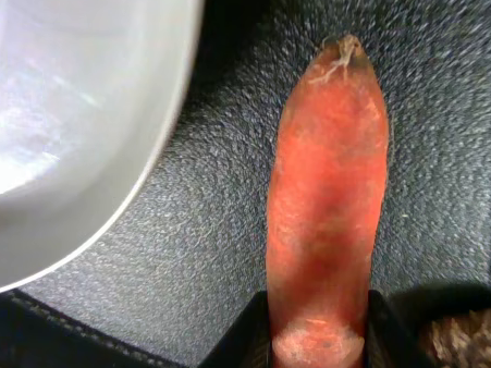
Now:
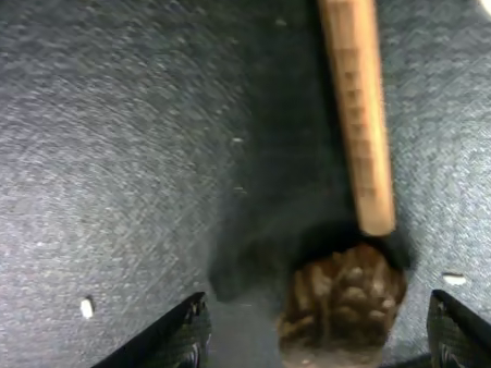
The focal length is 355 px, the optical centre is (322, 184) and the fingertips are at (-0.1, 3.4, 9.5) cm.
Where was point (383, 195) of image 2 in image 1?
out of view
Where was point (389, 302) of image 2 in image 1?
out of view
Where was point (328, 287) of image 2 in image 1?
[465, 343]
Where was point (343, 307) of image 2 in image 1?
[480, 364]
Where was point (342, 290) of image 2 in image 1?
[479, 348]
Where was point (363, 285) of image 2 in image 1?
out of view
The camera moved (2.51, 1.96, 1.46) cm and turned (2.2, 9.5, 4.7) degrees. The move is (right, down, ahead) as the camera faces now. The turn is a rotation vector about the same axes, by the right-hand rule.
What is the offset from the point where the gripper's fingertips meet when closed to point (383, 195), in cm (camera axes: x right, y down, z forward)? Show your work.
Match in image 1: out of view, so can't triangulate
Depth ≈ 7.8 cm
Right of the camera = (x - centre x) · depth / focal length = (383 - 322) · 7.8 / 355 = 1.3 cm
Down from the camera = (y - centre y) · depth / focal length = (195 - 184) · 7.8 / 355 = 0.2 cm
Offset = (right, down, depth) - fingertips = (1.3, 0.2, 7.8) - (-0.1, 3.4, 9.5) = (1.4, -3.2, -1.7) cm
Would the fingertips close on that exact spot? no
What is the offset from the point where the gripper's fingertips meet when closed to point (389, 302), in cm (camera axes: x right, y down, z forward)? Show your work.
Match in image 1: out of view, so can't triangulate
Depth ≈ 8.5 cm
Right of the camera = (x - centre x) · depth / focal length = (389 - 322) · 8.5 / 355 = 1.6 cm
Down from the camera = (y - centre y) · depth / focal length = (302 - 184) · 8.5 / 355 = 2.8 cm
Offset = (right, down, depth) - fingertips = (1.6, 2.8, 8.5) - (-0.1, 3.4, 9.5) = (1.7, -0.6, -1.0) cm
Would the fingertips close on that exact spot? yes
